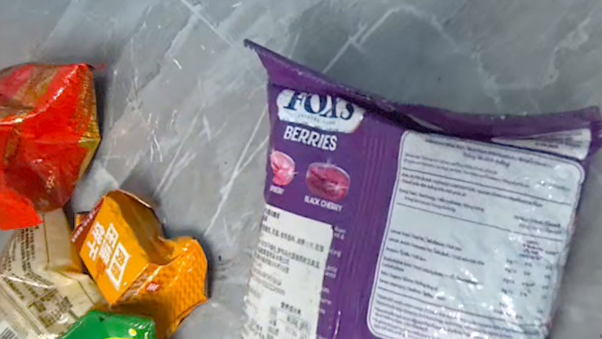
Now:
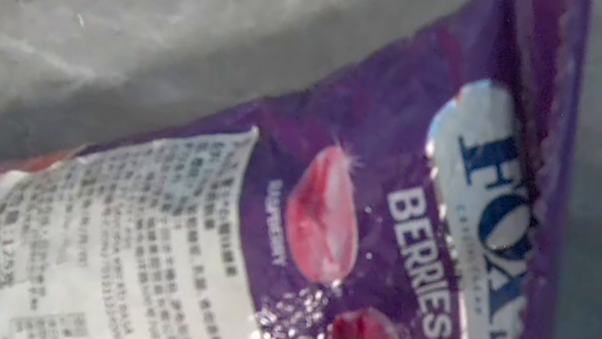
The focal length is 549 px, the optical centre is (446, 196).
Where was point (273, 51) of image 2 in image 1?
hidden
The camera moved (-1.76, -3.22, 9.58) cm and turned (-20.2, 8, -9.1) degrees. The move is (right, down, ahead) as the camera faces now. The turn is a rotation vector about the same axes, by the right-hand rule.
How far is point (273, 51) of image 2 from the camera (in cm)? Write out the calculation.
Same point in image 1: hidden, so can't triangulate
Estimated depth ≈ 10.8 cm
